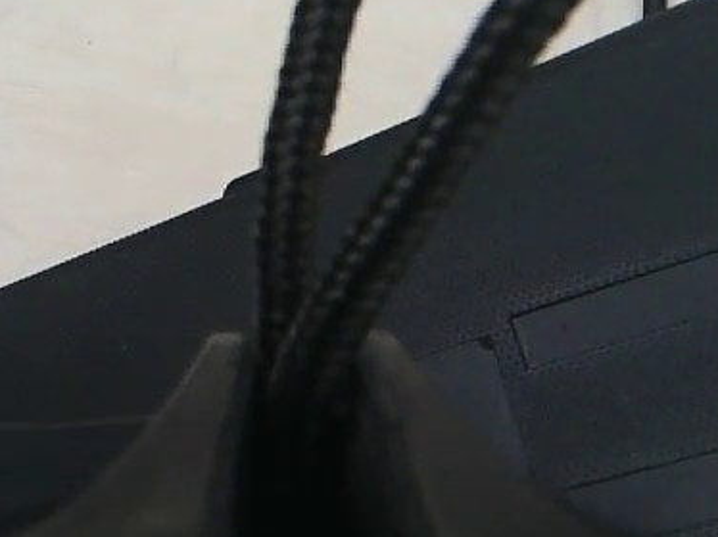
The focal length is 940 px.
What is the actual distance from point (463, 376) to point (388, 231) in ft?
0.442

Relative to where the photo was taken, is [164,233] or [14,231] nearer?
[164,233]

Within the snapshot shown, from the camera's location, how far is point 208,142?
0.342 meters

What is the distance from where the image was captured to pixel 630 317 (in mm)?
213

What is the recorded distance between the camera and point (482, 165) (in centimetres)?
23.5

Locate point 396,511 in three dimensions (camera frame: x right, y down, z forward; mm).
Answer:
(3, 20, 82)

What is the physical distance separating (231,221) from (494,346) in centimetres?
8.2

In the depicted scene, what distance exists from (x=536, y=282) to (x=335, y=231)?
5.3cm

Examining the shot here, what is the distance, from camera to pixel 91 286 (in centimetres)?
27.2

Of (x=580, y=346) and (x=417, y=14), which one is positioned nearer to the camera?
(x=580, y=346)

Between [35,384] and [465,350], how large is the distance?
12.7 cm

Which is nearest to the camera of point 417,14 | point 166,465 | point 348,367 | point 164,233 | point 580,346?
point 166,465

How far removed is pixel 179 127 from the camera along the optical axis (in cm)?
34.8

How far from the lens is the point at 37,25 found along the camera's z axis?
0.389m

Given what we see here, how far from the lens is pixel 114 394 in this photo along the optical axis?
0.258 metres

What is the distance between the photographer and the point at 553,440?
212 millimetres

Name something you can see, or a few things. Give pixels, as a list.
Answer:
- black cord (325, 106)

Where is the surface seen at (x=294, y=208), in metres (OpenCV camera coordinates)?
(-0.007, -0.006, 0.100)
